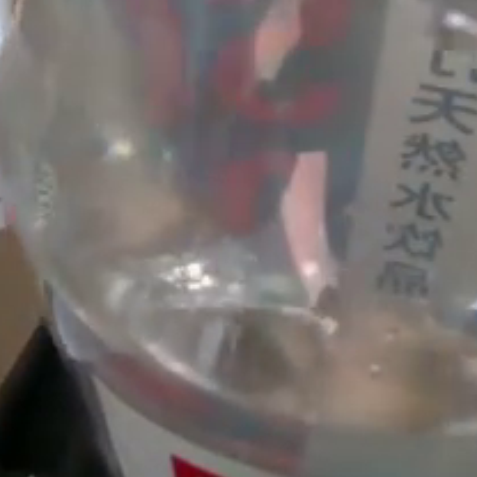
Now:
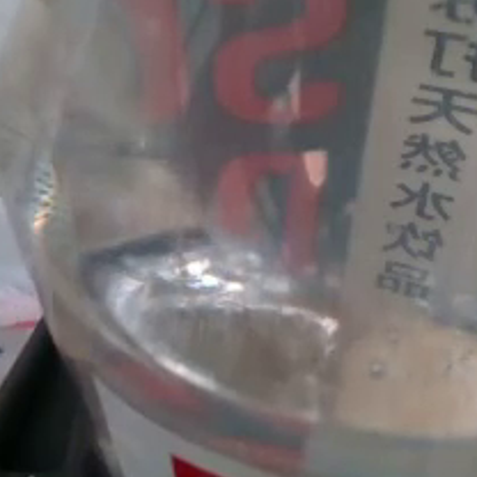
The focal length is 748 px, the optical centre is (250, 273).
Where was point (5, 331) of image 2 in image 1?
out of view
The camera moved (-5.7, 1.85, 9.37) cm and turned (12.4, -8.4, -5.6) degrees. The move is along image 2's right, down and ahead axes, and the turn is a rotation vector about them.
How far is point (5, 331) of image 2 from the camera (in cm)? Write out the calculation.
Match in image 1: out of view, so can't triangulate
Depth by eye ≈ 21.1 cm
